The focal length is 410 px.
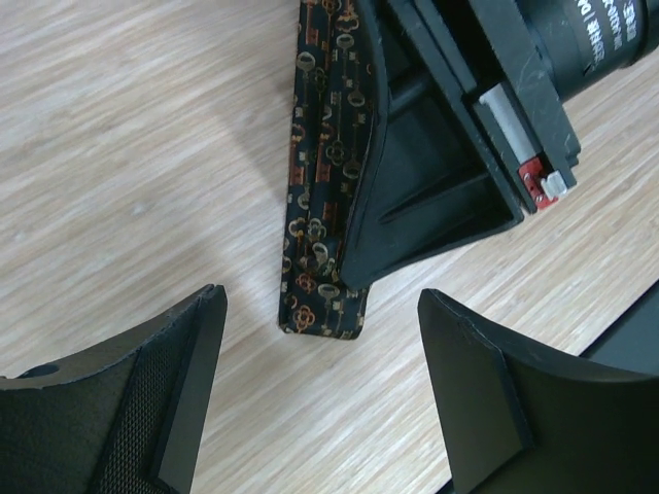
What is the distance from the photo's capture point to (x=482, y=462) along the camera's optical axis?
9.2 centimetres

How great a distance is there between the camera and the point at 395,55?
0.442 feet

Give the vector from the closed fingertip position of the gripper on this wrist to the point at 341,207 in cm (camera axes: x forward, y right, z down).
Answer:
(4.9, 0.9, -3.9)

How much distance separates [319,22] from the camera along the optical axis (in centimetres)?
20.7

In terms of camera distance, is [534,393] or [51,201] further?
[51,201]

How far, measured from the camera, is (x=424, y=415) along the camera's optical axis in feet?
0.699

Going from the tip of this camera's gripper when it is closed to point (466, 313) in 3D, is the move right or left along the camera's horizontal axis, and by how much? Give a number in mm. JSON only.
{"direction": "right", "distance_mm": 42}

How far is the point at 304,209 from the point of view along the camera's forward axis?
0.200 meters

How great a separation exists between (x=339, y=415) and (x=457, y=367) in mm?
111

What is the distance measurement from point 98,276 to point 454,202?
0.156 meters

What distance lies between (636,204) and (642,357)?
0.098m

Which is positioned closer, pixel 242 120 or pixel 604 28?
pixel 604 28

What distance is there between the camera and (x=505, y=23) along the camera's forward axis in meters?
0.113

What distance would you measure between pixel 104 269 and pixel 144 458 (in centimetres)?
11.7

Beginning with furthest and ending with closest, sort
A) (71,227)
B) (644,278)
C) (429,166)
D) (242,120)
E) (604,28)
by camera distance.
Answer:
(644,278), (242,120), (71,227), (429,166), (604,28)

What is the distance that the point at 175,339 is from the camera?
0.332 feet

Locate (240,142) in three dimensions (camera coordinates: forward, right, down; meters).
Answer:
(0.198, -0.044, -0.052)

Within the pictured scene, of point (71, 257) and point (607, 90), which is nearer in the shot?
point (71, 257)

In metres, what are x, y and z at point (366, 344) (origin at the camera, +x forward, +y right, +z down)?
(0.207, 0.018, 0.049)

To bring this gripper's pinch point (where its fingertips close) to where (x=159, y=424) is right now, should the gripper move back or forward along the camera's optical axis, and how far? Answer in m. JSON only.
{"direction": "back", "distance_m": 0.058}

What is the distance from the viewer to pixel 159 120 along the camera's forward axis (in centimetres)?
18.8

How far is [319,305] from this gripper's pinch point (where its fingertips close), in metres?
0.042

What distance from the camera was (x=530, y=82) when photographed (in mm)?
120

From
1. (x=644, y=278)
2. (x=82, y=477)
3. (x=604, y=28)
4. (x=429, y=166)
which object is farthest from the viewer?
(x=644, y=278)

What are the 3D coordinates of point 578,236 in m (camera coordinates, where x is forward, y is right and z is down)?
(0.248, 0.153, -0.008)

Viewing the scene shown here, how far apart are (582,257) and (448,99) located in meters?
0.175

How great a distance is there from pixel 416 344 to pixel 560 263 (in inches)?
4.18
